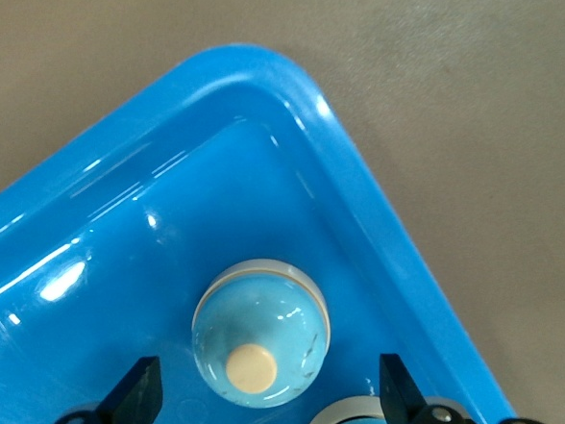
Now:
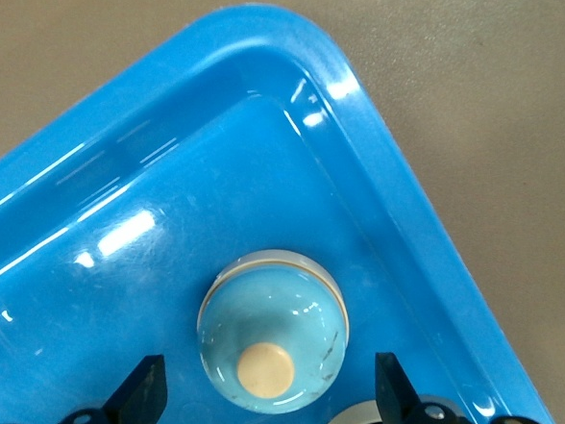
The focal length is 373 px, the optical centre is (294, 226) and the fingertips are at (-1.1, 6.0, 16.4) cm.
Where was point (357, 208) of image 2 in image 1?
[336, 221]
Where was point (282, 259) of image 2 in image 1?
[268, 268]
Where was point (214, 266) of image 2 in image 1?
[209, 273]
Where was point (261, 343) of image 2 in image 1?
[247, 345]
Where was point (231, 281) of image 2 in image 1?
[222, 287]
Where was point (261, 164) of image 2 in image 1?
[250, 182]
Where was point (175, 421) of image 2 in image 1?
[173, 417]
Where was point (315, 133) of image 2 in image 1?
[297, 154]
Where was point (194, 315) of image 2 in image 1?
[190, 318]
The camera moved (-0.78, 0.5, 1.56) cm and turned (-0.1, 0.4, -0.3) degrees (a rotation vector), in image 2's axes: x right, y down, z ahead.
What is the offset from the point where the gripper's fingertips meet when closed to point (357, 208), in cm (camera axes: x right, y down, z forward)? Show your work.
In image 1: (336, 221)
Lens distortion: small
Without the rotation = (336, 221) rotated by (0.1, -0.4, 0.3) degrees = (333, 221)
Parallax in x = 333 - 357 = -24 px
Pixels from centre = 333 - 294 = 39 px
Depth = (focal length * move right - pixels from centre * move ahead) / parallax = (373 * (-0.78) - 39 * 1.56) / (-24) = (-290.94 - 60.84) / (-24) = -351.78 / (-24) = 14.7 cm
Right of the camera = (x - centre x) * depth / focal length = (357 - 294) * 14.7 / 373 = 2.5 cm
Down from the camera = (y - centre y) * depth / focal length = (208 - 226) * 14.7 / 373 = -0.7 cm
From the fingertips = (right, down, depth) - fingertips = (2.5, -0.7, 14.7) - (-1.1, 6.0, 16.4) = (3.6, -6.7, -1.7) cm
Would the fingertips close on that exact spot? no
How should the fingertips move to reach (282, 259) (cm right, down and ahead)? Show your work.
In image 1: (268, 268)
Lens distortion: small
Without the rotation = (268, 268) rotated by (0.1, -0.4, 0.3) degrees = (265, 267)
Parallax in x = 265 - 282 = -17 px
Pixels from centre = 265 - 294 = -29 px
Depth = (focal length * move right - pixels from centre * move ahead) / parallax = (373 * (-0.78) - (-29) * 1.56) / (-17) = (-290.94 - (-45.24)) / (-17) = -245.7 / (-17) = 14.5 cm
Right of the camera = (x - centre x) * depth / focal length = (282 - 294) * 14.5 / 373 = -0.5 cm
Down from the camera = (y - centre y) * depth / focal length = (259 - 226) * 14.5 / 373 = 1.3 cm
From the fingertips = (right, down, depth) - fingertips = (-0.5, 1.3, 14.5) - (-1.1, 6.0, 16.4) = (0.6, -4.7, -1.9) cm
Would the fingertips close on that exact spot? no
